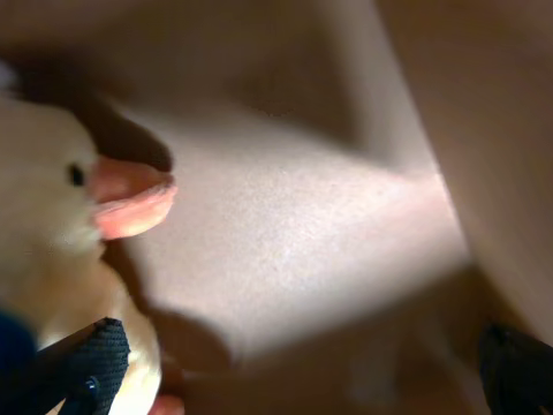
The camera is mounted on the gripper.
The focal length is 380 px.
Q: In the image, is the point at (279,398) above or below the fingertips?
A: Below
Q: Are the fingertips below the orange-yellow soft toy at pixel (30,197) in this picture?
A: Yes
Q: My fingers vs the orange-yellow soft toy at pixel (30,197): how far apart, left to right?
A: Left: 5.8 centimeters
